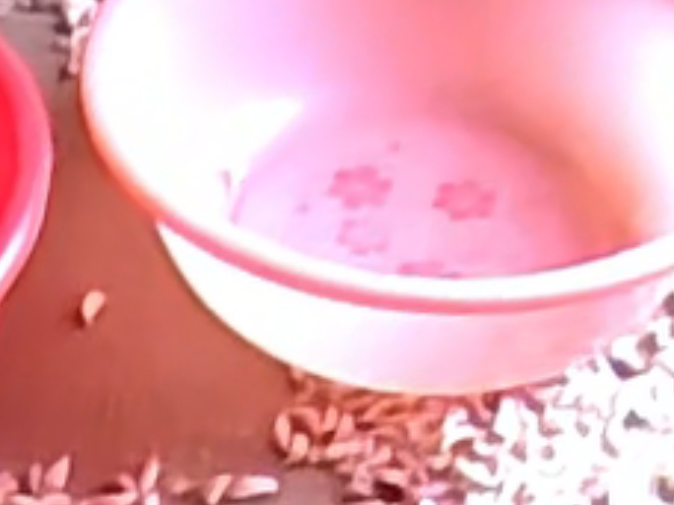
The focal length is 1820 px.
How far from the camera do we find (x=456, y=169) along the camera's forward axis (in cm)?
109.6

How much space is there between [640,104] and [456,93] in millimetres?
110

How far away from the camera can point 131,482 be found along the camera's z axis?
903mm

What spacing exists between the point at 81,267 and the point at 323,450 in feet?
0.637

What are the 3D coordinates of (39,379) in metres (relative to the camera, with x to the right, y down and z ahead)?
(-0.162, 0.069, 0.985)

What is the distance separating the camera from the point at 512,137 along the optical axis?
110.3 cm

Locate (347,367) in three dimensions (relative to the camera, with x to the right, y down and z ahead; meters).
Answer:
(0.005, 0.060, 0.939)

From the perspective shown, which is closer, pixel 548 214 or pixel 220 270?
pixel 220 270

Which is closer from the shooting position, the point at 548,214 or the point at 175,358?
the point at 175,358

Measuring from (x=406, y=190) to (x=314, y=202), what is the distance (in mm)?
54

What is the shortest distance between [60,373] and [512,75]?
32.7 cm

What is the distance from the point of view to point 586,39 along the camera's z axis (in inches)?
43.30

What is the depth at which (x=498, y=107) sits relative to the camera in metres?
1.098

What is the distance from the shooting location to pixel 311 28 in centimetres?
105.8

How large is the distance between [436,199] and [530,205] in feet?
0.225

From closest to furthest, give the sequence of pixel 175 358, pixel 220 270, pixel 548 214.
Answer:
pixel 220 270
pixel 175 358
pixel 548 214

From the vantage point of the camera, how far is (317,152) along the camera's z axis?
1.071 m

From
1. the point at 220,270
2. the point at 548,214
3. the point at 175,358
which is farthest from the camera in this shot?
the point at 548,214

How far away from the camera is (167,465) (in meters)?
0.917

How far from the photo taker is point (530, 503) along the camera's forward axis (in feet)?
2.909

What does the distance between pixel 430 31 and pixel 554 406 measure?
269 millimetres

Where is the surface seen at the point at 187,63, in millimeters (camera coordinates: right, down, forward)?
(-84, -107, 1033)
